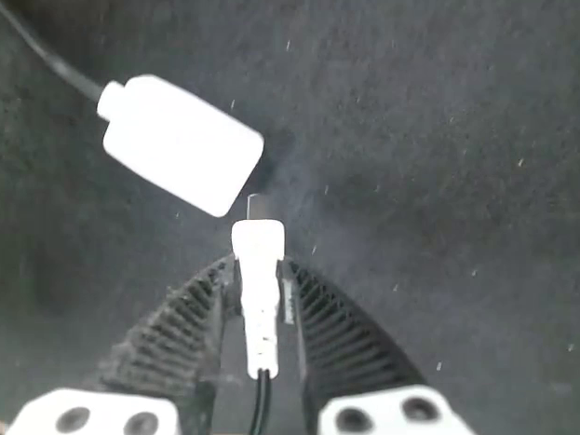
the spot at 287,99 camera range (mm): 151
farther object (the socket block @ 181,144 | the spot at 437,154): spot at 437,154
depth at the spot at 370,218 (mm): 166
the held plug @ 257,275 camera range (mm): 125
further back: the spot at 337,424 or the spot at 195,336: spot at 195,336
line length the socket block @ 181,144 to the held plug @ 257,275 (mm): 48
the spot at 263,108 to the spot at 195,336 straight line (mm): 88
